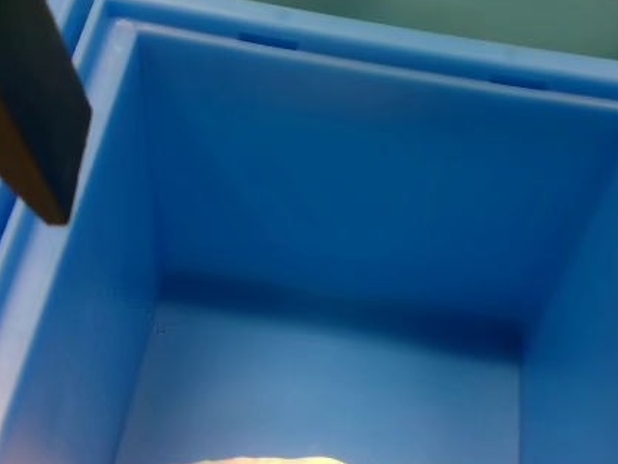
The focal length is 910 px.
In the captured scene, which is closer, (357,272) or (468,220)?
(468,220)

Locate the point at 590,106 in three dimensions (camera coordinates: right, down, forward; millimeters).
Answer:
(72, -32, 232)

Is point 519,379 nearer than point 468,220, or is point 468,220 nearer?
point 468,220

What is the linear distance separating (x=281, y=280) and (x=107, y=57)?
0.12 meters

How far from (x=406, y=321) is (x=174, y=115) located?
0.12 meters

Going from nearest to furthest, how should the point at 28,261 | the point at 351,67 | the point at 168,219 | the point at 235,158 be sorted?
the point at 28,261 → the point at 351,67 → the point at 235,158 → the point at 168,219

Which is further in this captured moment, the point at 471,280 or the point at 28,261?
the point at 471,280

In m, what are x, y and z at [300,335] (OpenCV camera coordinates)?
(-0.003, 0.036, 0.319)

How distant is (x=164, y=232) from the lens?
0.990 ft

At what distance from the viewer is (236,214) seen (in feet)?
0.95

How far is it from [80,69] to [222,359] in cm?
12.4

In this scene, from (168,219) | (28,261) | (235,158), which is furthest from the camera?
(168,219)

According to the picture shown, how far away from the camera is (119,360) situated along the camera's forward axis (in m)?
0.27

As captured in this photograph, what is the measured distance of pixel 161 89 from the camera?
9.64 inches

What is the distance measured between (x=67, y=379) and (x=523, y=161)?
131 mm

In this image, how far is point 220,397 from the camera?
30.2 cm

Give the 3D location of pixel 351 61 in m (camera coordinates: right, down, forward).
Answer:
(0.011, -0.043, 0.231)

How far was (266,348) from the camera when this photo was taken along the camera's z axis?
31.5cm

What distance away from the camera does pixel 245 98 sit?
0.804 ft

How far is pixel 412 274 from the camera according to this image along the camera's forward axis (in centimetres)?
30.9

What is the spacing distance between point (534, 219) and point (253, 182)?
3.36 inches

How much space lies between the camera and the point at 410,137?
0.25m

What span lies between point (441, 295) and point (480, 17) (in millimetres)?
162
